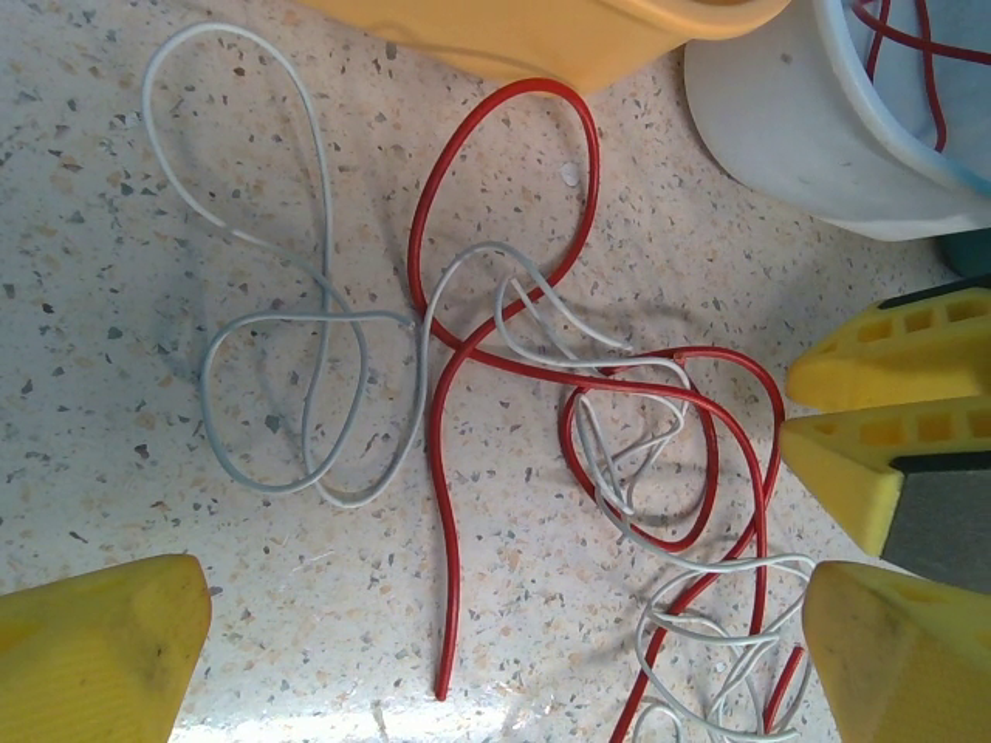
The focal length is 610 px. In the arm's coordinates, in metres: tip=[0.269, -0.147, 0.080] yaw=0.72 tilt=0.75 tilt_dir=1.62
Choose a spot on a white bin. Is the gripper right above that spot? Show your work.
White bin: pixel (790, 112)
Spot straight below the gripper: (369, 525)
Gap right in the picture ≈ 0.109 m
Gap up in the picture ≈ 0.117 m
Picture right, in the arm's axes = (cos(yaw), sin(yaw)) = (cos(0.72), sin(0.72)) = (0.752, 0.659)
Picture up, in the arm's axes = (-sin(yaw), cos(yaw)) = (-0.659, 0.752)
Move = gap right × picture right + gap up × picture up = 0.109 × (0.752, 0.659) + 0.117 × (-0.659, 0.752) = (0.005, 0.160) m
Target = tip + move = (0.269, -0.147) + (0.005, 0.160) = (0.274, 0.013) m
Distance to move = √(0.005² + 0.160²) = 0.160 m
Lined up (within 0.02 m)? 0.160 ≥ 0.02, so no
